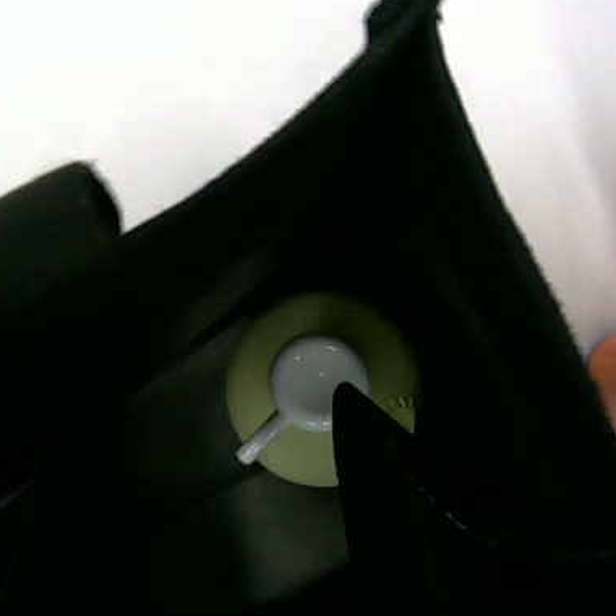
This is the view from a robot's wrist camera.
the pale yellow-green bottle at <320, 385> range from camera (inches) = 7.5
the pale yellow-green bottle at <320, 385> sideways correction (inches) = 1.1 to the right
